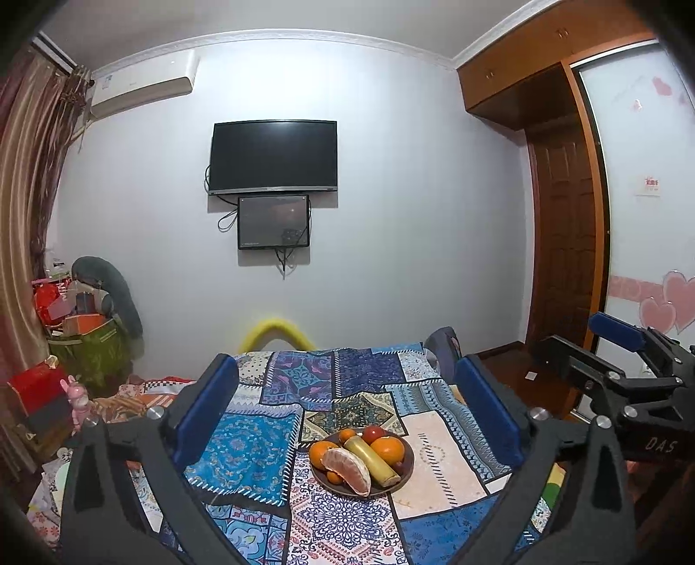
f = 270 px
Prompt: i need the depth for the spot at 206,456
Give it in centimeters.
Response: The spot at 206,456 is at a depth of 36.0 centimeters.

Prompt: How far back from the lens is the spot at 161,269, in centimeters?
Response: The distance between the lens and the spot at 161,269 is 127.9 centimeters.

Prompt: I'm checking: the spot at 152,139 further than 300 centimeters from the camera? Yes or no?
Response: no

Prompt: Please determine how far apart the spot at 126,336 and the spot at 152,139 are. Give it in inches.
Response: In the real scene, the spot at 126,336 and the spot at 152,139 are separated by 47.7 inches, point to point.

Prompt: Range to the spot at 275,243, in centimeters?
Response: The depth of the spot at 275,243 is 136.8 centimeters.

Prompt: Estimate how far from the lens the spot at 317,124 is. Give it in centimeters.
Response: In camera coordinates, the spot at 317,124 has a depth of 133.9 centimeters.

